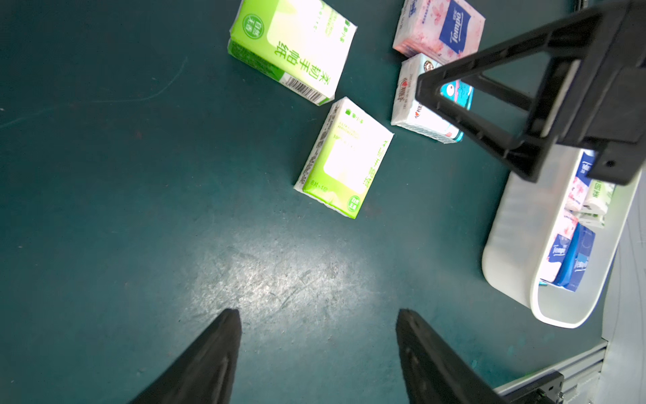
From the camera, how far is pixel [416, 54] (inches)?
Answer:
approx. 8in
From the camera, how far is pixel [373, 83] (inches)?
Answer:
approx. 8in
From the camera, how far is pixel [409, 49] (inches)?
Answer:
approx. 8in
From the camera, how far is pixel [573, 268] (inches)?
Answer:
approx. 10in
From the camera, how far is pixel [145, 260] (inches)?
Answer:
approx. 6in
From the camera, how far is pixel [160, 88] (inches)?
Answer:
approx. 6in
